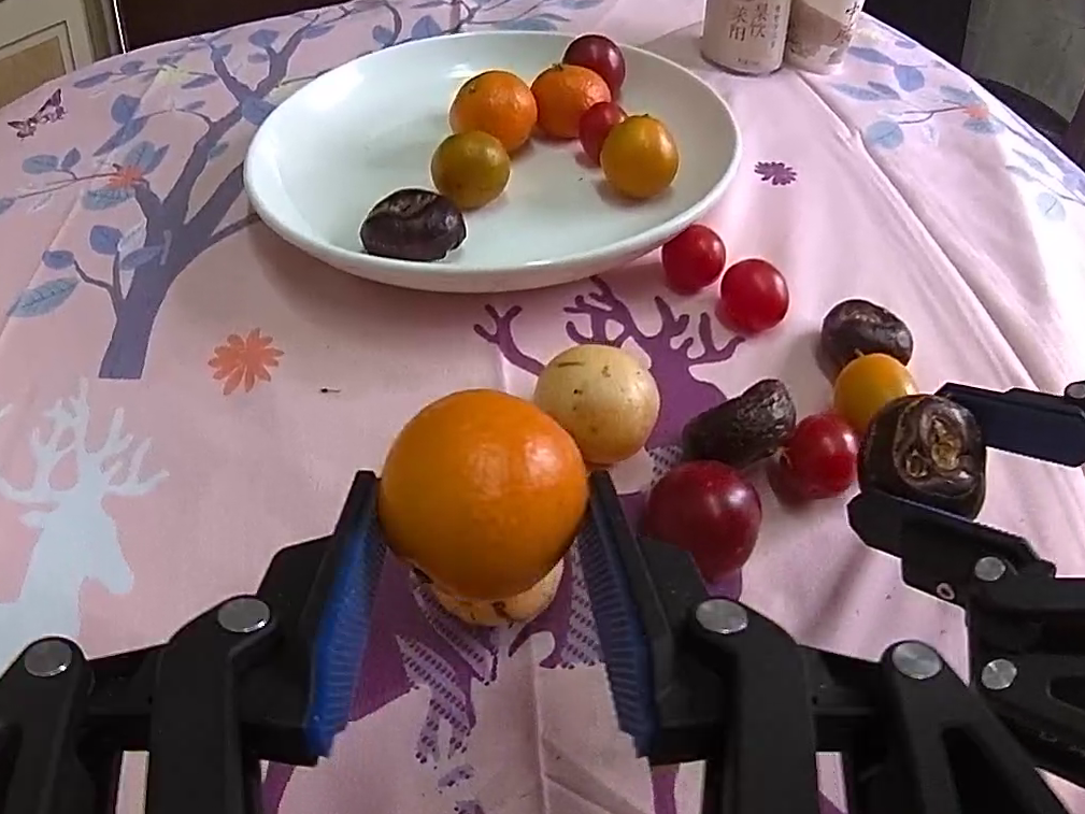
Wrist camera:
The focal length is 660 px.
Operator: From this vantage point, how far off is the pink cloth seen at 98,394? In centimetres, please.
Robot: Around 25.5 centimetres.
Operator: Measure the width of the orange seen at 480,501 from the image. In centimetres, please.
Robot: About 3.3 centimetres.
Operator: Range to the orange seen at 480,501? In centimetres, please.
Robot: Maybe 9.8 centimetres.
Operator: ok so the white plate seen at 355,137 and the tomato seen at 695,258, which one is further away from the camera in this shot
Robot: The white plate is further.
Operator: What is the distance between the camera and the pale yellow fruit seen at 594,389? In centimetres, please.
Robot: Depth: 21.0 centimetres.
